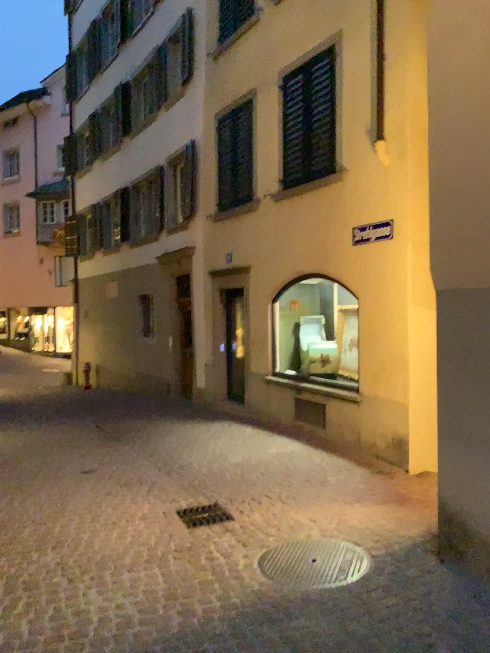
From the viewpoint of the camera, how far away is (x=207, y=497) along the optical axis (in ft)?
16.2

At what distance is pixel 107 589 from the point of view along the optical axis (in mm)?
3174

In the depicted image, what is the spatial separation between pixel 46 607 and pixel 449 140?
3.50 m

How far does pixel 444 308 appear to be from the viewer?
3336mm

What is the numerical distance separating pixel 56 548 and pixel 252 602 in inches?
62.6

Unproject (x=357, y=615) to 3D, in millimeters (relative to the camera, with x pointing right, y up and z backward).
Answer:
(589, -1536, -2809)

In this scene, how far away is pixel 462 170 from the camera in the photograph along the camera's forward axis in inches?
124

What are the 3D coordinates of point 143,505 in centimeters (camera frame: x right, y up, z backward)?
(-89, -164, -478)

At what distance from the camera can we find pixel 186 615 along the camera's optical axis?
2867 mm

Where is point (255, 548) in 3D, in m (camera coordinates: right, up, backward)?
(0.08, -1.59, -3.75)

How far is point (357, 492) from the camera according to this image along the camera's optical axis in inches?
191

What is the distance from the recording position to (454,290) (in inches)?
130

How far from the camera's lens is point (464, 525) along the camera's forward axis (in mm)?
3094

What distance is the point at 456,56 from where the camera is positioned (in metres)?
3.08
